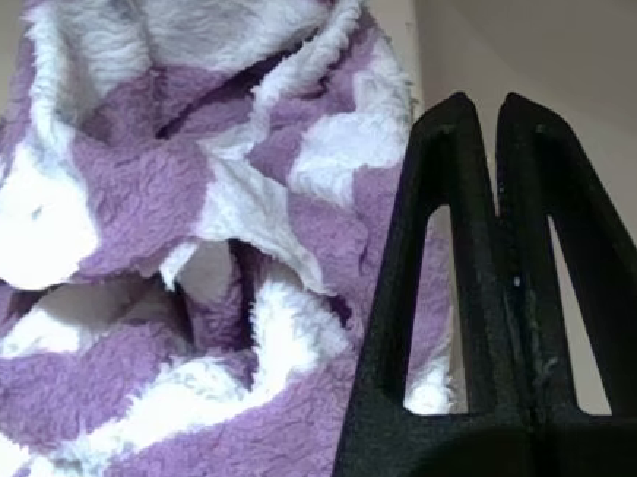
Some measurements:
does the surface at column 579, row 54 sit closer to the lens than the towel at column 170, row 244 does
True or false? false
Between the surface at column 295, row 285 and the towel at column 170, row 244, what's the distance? ~0.026 m
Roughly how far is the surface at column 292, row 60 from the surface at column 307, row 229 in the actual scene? 0.058 m or so.
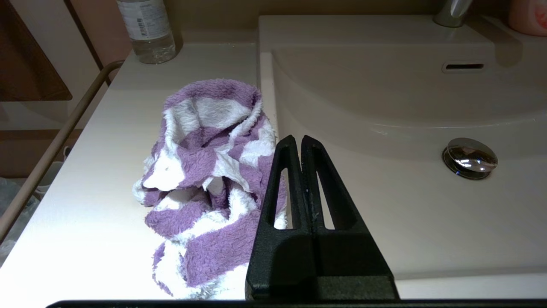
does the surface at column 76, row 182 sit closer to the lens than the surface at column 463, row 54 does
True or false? true
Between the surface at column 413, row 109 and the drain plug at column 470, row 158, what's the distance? ~0.113 m
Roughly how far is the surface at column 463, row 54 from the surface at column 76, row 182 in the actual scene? 0.549 m or so.
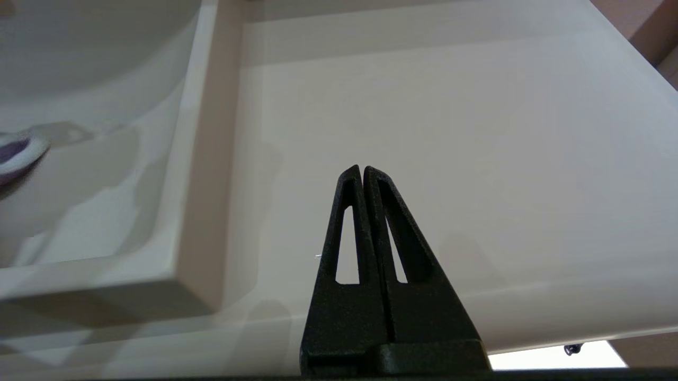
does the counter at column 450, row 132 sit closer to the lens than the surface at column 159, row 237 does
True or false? false
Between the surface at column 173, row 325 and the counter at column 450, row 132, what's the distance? ~0.238 m
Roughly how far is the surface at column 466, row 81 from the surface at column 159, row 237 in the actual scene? 0.269 m or so.
